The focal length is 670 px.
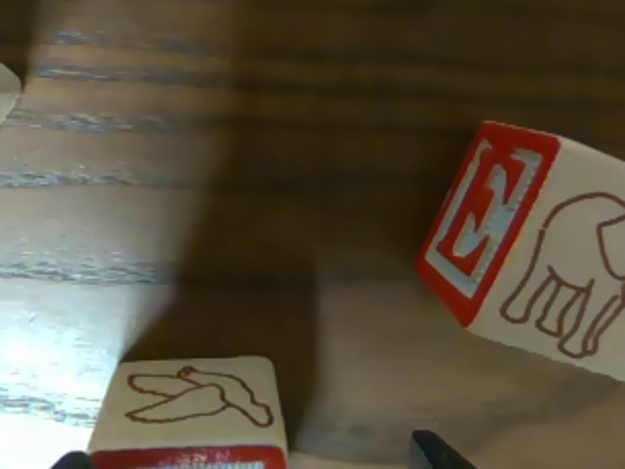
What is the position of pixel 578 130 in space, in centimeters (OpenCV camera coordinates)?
(4.6, -1.8, 12.3)

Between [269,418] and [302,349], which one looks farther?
[302,349]

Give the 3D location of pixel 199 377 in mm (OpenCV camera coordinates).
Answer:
(-20, 25, 115)

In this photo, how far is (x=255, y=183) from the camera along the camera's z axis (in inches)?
4.62

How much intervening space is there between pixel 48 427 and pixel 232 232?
0.05m

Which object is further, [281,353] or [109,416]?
[281,353]

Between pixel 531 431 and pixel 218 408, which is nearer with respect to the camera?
pixel 218 408

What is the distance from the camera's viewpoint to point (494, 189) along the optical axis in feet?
0.34

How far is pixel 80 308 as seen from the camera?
11.8 centimetres

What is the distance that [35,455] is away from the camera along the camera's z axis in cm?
12.3

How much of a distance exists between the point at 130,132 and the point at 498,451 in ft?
0.31

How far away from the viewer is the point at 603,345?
98 mm

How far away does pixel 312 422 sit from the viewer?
130 mm

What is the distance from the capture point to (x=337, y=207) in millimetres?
120

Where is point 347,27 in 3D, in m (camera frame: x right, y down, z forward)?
(0.005, -0.035, 0.114)

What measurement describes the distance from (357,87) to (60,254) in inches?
2.37

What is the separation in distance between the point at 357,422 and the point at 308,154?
0.05 meters

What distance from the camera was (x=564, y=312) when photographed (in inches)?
3.78

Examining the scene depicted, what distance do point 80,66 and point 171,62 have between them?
0.050 ft

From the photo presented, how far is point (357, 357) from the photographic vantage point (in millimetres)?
128
